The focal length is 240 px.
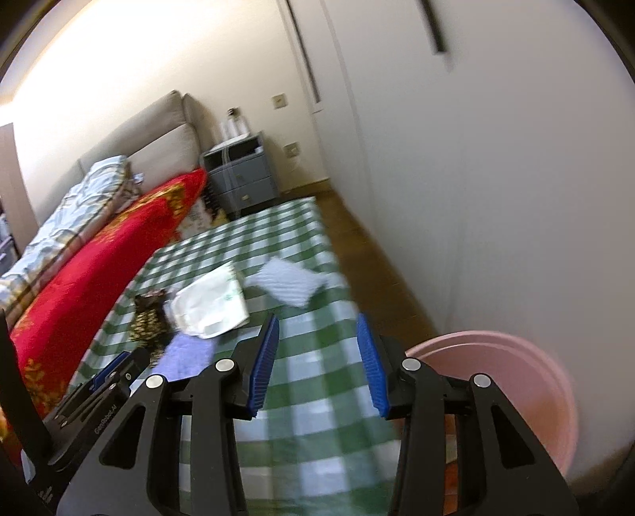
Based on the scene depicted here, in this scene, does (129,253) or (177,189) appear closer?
(129,253)

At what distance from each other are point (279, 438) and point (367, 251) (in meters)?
0.816

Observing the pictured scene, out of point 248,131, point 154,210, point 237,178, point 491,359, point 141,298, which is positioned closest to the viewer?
point 491,359

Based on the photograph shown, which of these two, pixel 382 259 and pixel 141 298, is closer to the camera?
pixel 141 298

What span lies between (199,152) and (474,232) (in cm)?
137.1

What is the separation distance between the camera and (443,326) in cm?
46.1

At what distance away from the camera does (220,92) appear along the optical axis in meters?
1.179

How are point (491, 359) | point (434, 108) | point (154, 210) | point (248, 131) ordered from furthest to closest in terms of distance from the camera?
point (248, 131) → point (154, 210) → point (434, 108) → point (491, 359)

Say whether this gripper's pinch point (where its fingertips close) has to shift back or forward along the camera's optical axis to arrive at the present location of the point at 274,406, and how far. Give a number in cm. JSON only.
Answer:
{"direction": "forward", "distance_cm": 6.5}

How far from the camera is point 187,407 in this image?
6.2 cm

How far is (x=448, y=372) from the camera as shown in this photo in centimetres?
25.2

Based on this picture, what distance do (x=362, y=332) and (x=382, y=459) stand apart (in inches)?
4.74

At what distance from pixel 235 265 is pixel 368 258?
577 millimetres

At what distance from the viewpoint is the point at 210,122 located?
1264 millimetres

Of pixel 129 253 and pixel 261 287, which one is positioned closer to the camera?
pixel 261 287

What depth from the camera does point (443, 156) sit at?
30.0cm

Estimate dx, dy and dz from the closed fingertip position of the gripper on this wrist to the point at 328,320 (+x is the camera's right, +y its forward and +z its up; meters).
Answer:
(0.011, 0.140, -0.030)

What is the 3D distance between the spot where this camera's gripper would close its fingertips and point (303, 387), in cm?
11.4

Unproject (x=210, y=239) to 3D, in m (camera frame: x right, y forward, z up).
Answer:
(-0.270, 0.571, 0.052)

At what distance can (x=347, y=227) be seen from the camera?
1.121 meters

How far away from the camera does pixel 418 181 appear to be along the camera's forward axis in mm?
411

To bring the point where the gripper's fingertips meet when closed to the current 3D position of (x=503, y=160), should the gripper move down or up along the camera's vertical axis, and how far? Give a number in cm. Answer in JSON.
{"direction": "up", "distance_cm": 14.3}

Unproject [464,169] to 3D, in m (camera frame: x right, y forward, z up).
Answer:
(0.193, 0.264, 0.121)

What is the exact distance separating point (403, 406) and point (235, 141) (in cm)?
146.1

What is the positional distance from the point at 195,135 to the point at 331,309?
1.362m

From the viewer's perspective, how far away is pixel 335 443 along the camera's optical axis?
153mm

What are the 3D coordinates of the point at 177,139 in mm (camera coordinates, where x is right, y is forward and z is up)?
(-767, 1056, 666)
